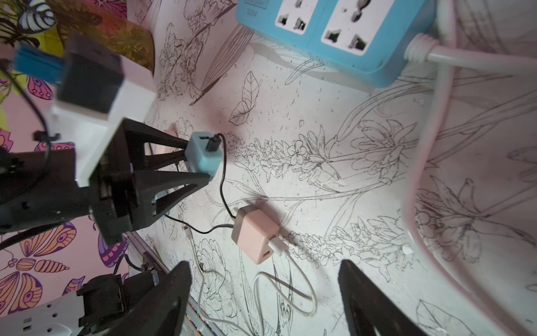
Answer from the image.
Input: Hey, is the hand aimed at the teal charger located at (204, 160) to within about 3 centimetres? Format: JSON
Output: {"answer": false}
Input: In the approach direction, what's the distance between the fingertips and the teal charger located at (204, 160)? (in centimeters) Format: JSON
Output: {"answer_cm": 11.9}
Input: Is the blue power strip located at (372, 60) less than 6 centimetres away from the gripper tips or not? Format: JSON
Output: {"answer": false}
